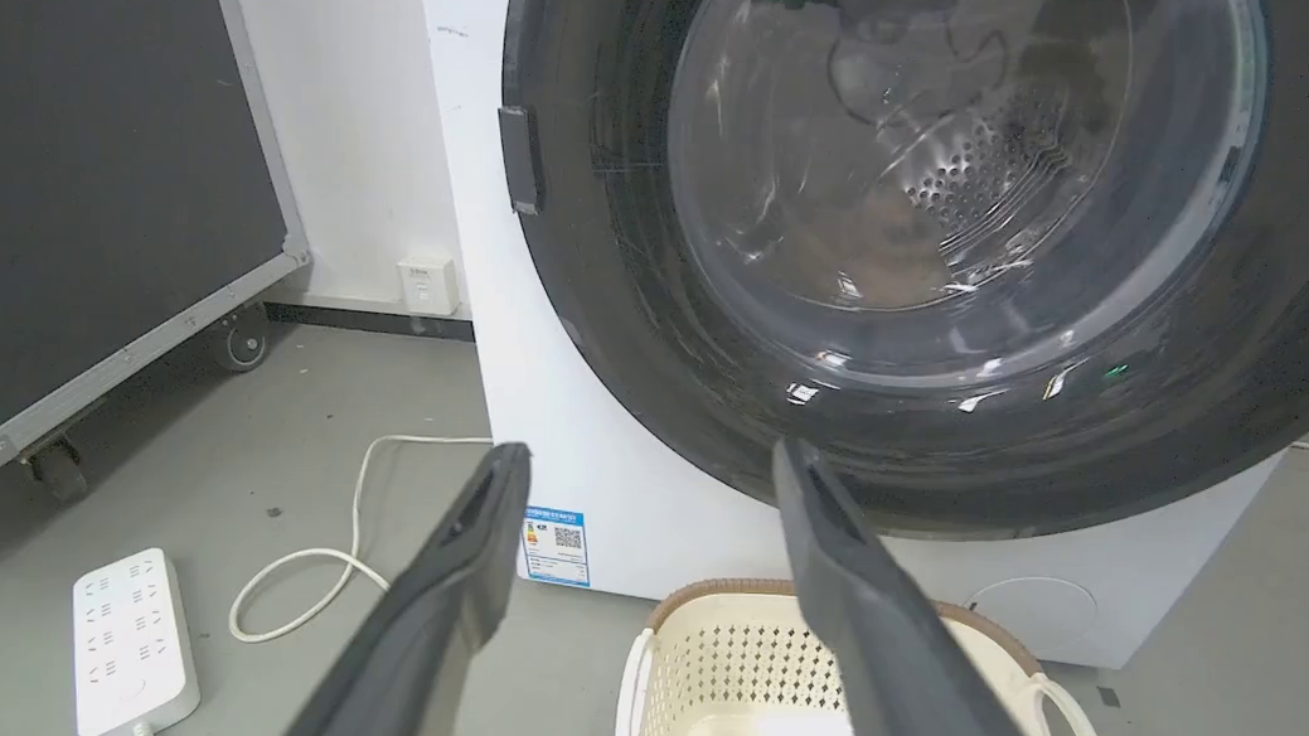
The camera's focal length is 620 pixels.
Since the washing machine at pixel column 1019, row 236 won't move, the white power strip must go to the right in the image to meet it.
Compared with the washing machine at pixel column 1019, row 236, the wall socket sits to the left in the photo.
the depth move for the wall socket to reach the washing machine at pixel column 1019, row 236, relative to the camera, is closer
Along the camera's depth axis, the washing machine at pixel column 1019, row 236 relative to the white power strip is closer.
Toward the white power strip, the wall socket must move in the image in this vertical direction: down.
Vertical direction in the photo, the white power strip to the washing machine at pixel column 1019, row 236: up.
